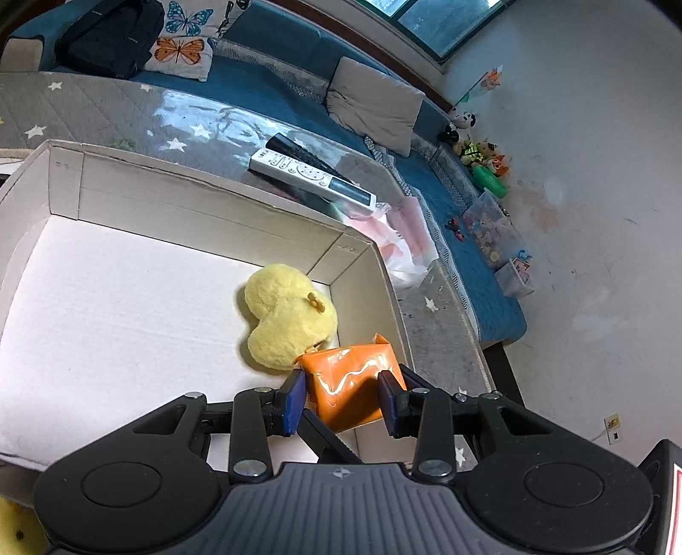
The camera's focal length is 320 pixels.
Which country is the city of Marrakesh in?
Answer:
Marrakesh is in Morocco.
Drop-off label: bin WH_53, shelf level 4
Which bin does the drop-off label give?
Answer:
The label gives bin WH_53.
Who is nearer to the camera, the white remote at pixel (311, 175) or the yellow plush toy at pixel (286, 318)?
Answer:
yellow plush toy
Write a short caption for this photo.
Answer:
Gripper holding a packet over a box
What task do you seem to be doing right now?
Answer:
I seem to be moving a shiny orange packet into or out of an open white box.
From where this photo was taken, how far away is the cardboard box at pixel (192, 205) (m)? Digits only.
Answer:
0.199
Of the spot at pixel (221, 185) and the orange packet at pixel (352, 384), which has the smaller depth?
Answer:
orange packet at pixel (352, 384)
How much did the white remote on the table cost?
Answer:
I can't tell what the remote cost from a photo.
